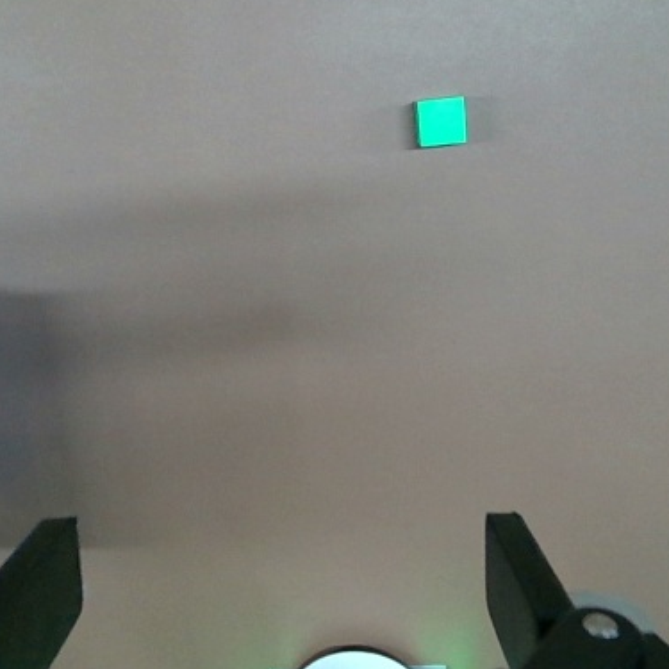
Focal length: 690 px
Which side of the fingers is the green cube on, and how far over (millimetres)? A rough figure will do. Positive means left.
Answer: -101
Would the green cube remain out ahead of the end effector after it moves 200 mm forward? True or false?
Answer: true
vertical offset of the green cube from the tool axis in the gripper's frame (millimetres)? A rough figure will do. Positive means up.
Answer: +138
